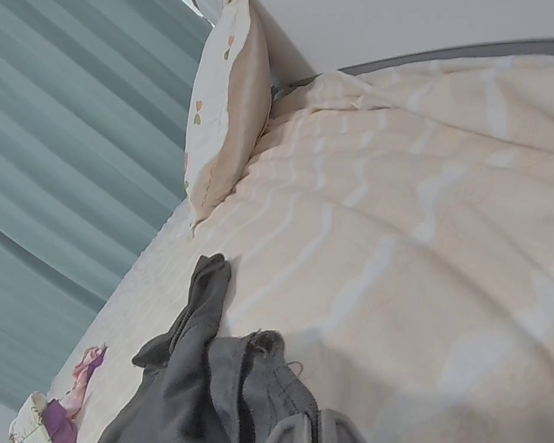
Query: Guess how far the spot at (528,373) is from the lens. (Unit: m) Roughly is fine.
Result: 0.07 meters, roughly.
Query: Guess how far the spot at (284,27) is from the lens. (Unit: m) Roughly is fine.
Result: 0.45 meters, roughly.
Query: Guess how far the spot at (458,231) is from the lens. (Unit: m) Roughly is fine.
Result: 0.13 meters, roughly.
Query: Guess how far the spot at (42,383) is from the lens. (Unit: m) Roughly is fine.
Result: 1.82 meters, roughly.
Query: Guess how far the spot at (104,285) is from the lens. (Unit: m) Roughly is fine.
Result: 1.68 meters, roughly.
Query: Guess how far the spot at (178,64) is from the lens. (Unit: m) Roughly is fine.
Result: 1.36 meters, roughly.
